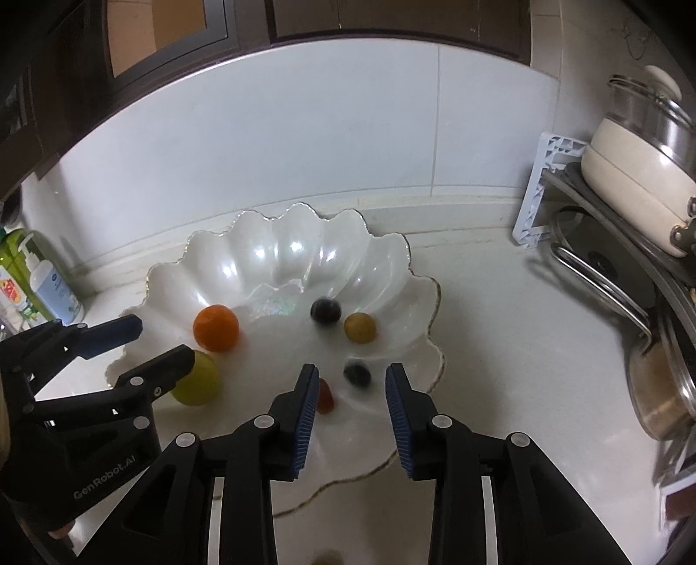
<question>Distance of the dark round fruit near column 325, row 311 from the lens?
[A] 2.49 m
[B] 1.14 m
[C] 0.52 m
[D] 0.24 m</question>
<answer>[D]</answer>
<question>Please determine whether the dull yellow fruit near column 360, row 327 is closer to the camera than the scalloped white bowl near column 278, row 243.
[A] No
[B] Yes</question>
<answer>[B]</answer>
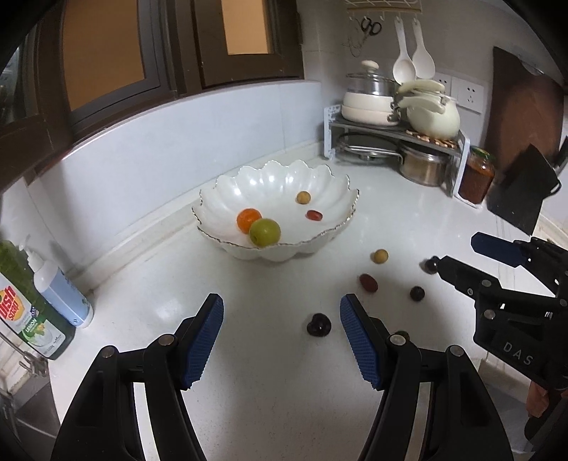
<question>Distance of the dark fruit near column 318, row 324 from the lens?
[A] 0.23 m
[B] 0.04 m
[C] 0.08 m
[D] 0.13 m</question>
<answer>[A]</answer>
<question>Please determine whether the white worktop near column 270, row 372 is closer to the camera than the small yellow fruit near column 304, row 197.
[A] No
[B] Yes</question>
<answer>[B]</answer>
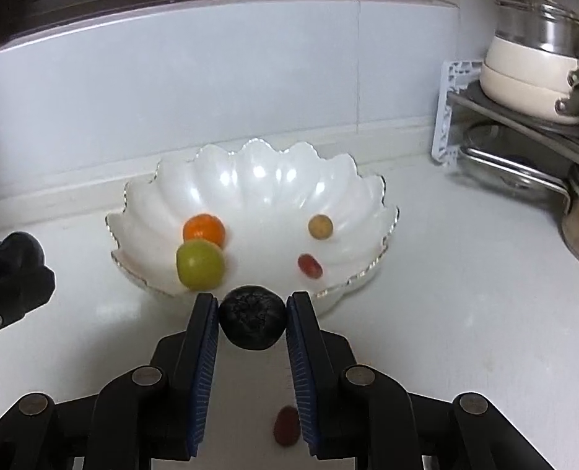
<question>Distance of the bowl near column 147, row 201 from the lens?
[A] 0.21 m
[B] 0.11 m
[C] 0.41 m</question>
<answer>[C]</answer>
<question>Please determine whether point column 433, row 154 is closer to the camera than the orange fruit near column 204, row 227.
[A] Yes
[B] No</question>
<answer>[B]</answer>
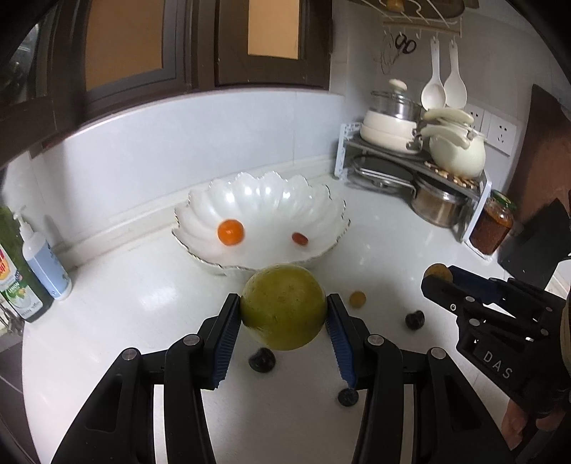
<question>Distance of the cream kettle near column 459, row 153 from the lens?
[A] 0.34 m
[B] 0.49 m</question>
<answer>[A]</answer>
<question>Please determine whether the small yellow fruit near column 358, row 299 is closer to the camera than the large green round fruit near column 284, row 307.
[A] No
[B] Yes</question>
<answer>[A]</answer>
